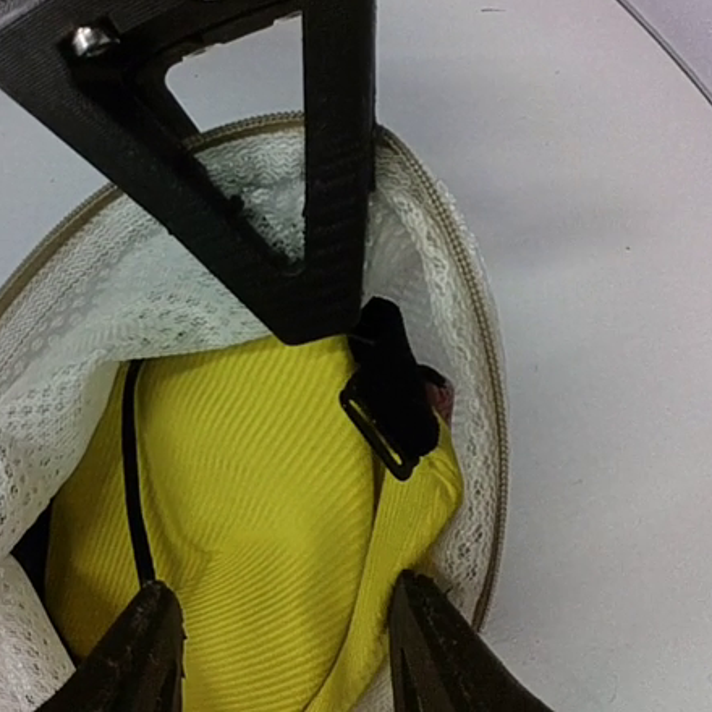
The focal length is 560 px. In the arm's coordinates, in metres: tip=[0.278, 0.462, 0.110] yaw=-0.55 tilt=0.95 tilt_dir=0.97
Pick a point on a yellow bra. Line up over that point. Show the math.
Yellow bra: pixel (266, 502)
Going straight down, the gripper lands at: (277, 602)
Error right in the image: about -0.003 m
Error up in the image: about 0.024 m
Image right, in the arm's axes = (cos(yaw), sin(yaw)) = (cos(-0.55), sin(-0.55)) = (0.853, -0.523)
Image up, in the arm's axes = (-sin(yaw), cos(yaw)) = (0.523, 0.853)
Move = error right * image right + error up * image up = -0.003 * (0.853, -0.523) + 0.024 * (0.523, 0.853) = (0.010, 0.022) m
Target = tip + move = (0.278, 0.462) + (0.010, 0.022) = (0.288, 0.484) m
Distance to move = sqrt(0.010^2 + 0.022^2) = 0.024 m
Lined up before moving (within 0.02 m)? 0.024 >= 0.02, so no
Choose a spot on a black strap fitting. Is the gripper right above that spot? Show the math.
Black strap fitting: pixel (392, 397)
Going straight down, the gripper lands at: (277, 602)
Error right in the image: about 0.018 m
Error up in the image: about 0.037 m
Image right, in the arm's axes = (cos(yaw), sin(yaw)) = (cos(-0.55), sin(-0.55)) = (0.853, -0.523)
Image up, in the arm's axes = (-sin(yaw), cos(yaw)) = (0.523, 0.853)
Move = error right * image right + error up * image up = 0.018 * (0.853, -0.523) + 0.037 * (0.523, 0.853) = (0.035, 0.022) m
Target = tip + move = (0.278, 0.462) + (0.035, 0.022) = (0.313, 0.484) m
Distance to move = sqrt(0.035^2 + 0.022^2) = 0.041 m
Lined up (within 0.02 m)? 0.041 >= 0.02, so no
